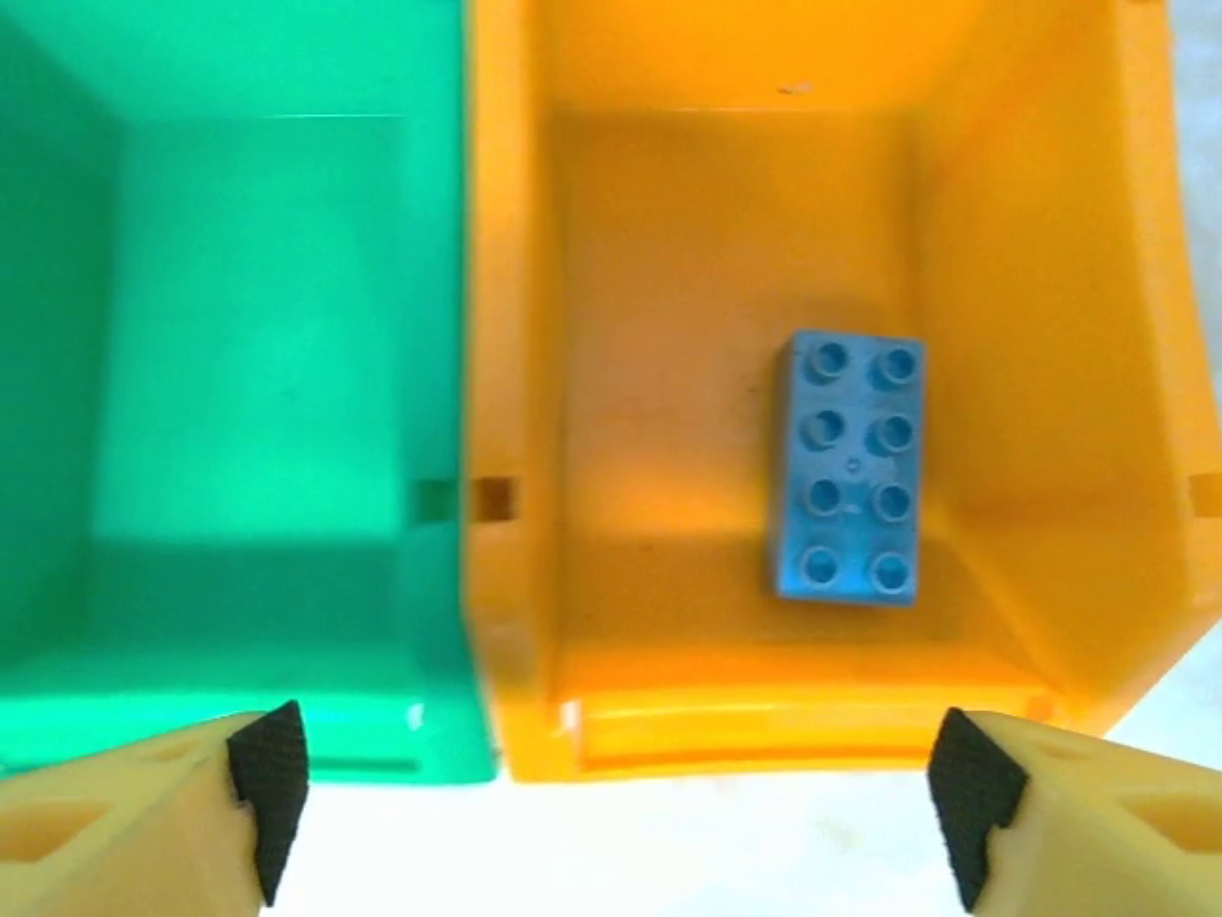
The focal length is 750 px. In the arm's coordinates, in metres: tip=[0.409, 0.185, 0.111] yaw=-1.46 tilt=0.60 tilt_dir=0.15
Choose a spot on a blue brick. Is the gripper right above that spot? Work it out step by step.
Blue brick: pixel (846, 516)
Going straight down, the gripper lands at: (621, 685)
Error right in the picture ≈ 0.052 m
Error up in the picture ≈ 0.035 m
Picture right, in the arm's axes = (cos(yaw), sin(yaw)) = (cos(-1.46), sin(-1.46)) = (0.111, -0.994)
Picture up, in the arm's axes = (-sin(yaw), cos(yaw)) = (0.994, 0.111)
Move = error right · picture right + error up · picture up = 0.052 · (0.111, -0.994) + 0.035 · (0.994, 0.111) = (0.041, -0.048) m
Goal = tip + move = (0.409, 0.185) + (0.041, -0.048) = (0.450, 0.137) m
Length of the move = √(0.041² + (-0.048)²) = 0.063 m
Lined up (within 0.02 m)? 0.063 ≥ 0.02, so no
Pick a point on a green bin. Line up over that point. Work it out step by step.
Green bin: pixel (231, 172)
Going straight down, the gripper lands at: (621, 685)
Error right in the picture ≈ -0.106 m
Error up in the picture ≈ 0.132 m
Picture right, in the arm's axes = (cos(yaw), sin(yaw)) = (cos(-1.46), sin(-1.46)) = (0.111, -0.994)
Picture up, in the arm's axes = (-sin(yaw), cos(yaw)) = (0.994, 0.111)
Move = error right · picture right + error up · picture up = -0.106 · (0.111, -0.994) + 0.132 · (0.994, 0.111) = (0.119, 0.120) m
Goal = tip + move = (0.409, 0.185) + (0.119, 0.120) = (0.528, 0.305) m
Length of the move = √(0.119² + 0.120²) = 0.169 m
Already lined up (within 0.02 m)? 0.169 ≥ 0.02, so no
